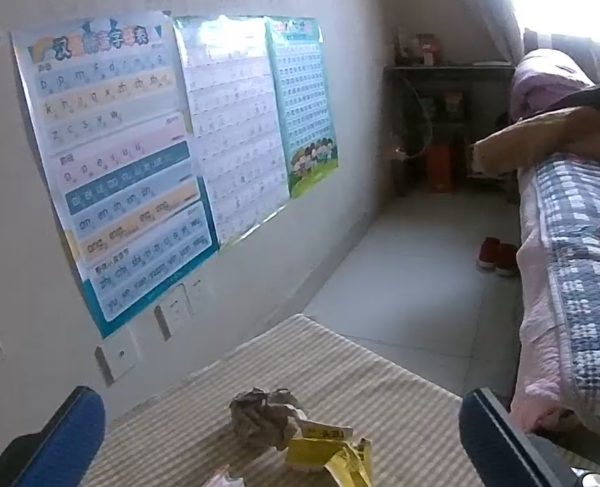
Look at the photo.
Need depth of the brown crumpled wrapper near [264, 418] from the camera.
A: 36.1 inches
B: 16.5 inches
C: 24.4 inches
B
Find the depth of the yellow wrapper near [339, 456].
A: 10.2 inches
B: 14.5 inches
B
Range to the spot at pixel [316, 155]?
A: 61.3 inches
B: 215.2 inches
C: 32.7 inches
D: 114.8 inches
A
